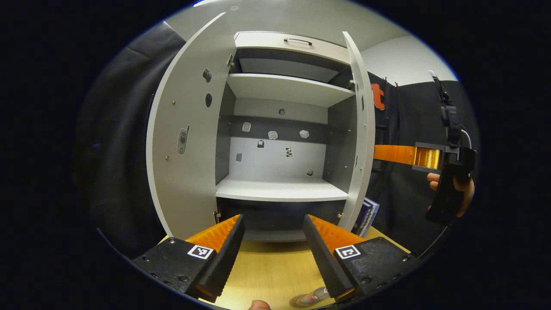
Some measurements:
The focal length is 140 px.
Operator: Tell me how far it is between the point at (286, 86) and the point at (360, 149). I need it in mm. Digits only.
Robot: 360
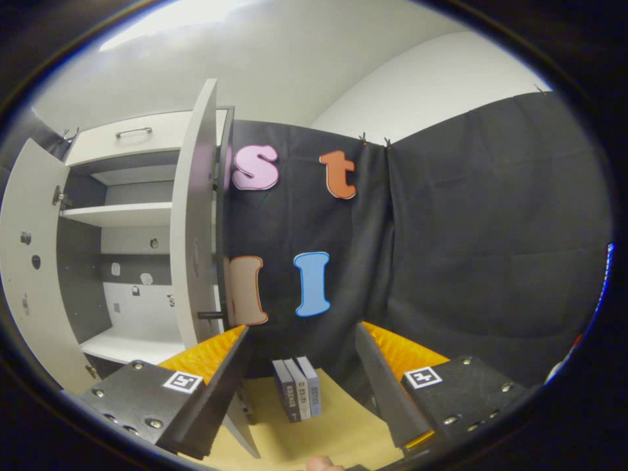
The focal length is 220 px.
Operator: Tell me how far it is between the point at (124, 265) and the point at (371, 356). I need it in mm. Digits only.
Robot: 737
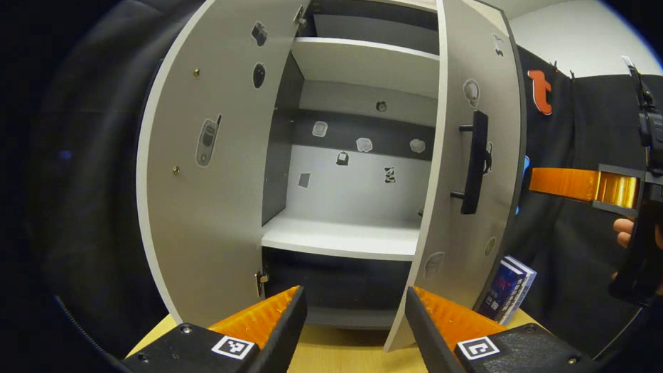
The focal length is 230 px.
Operator: Tell me how far it is between the point at (264, 197) and the point at (454, 268). I need it in mm. Digits only.
Robot: 378
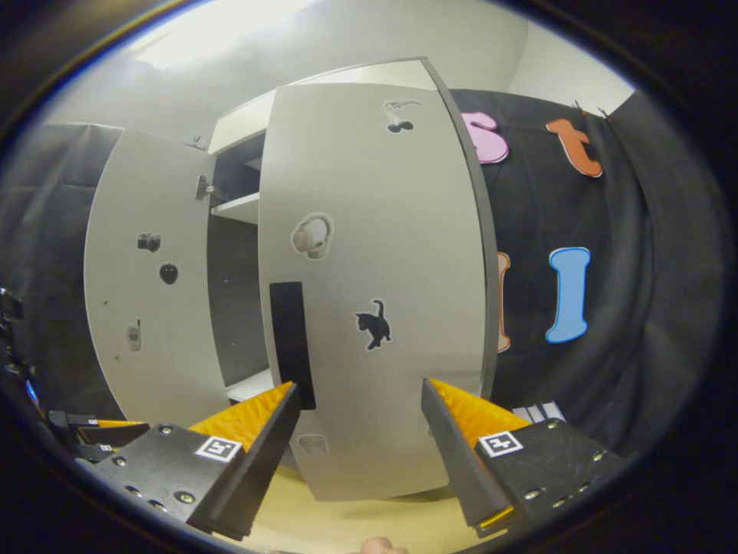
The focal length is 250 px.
Operator: Tell me how far it is between the point at (429, 337) and the point at (380, 347). I need it in mm. Digits only.
Robot: 37
